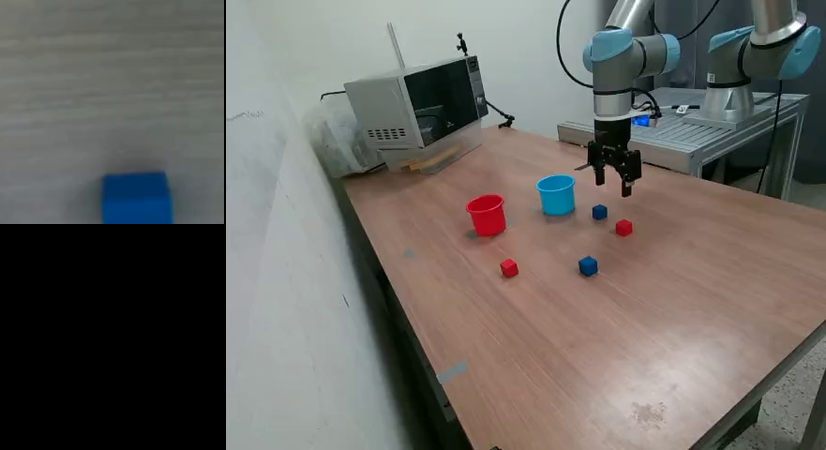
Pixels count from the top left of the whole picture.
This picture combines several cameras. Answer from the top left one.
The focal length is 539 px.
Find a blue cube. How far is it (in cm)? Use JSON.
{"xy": [137, 217], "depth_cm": 19.6}
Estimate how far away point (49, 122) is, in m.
0.215
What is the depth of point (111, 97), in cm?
21.3
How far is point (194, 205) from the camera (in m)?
0.223
